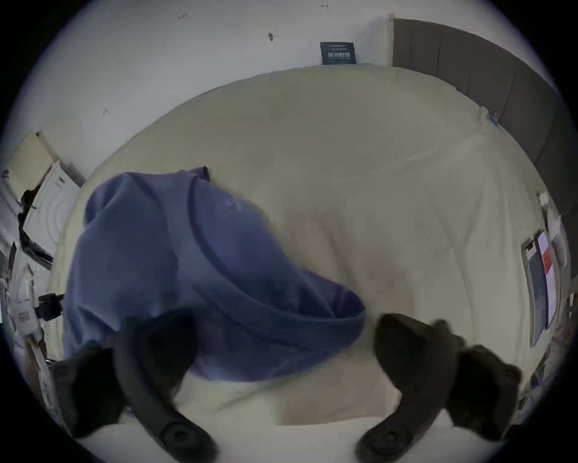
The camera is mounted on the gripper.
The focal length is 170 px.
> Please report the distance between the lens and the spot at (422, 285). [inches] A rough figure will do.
about 4 inches
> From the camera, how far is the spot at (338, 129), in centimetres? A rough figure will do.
about 21 centimetres
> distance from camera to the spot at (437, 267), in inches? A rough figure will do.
about 4 inches
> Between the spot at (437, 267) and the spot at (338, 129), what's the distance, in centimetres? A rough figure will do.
about 21 centimetres
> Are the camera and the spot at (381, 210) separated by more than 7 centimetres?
yes
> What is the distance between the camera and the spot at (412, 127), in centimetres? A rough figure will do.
about 20 centimetres
